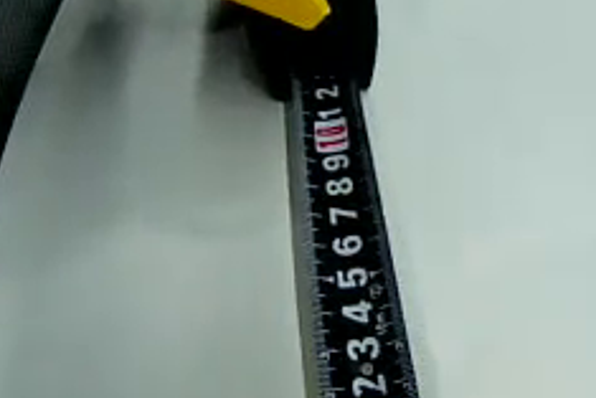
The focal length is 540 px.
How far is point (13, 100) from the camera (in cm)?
22.8
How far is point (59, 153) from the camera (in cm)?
18.7
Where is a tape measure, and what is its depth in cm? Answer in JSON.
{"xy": [351, 310], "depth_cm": 13.2}
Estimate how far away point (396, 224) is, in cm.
16.0
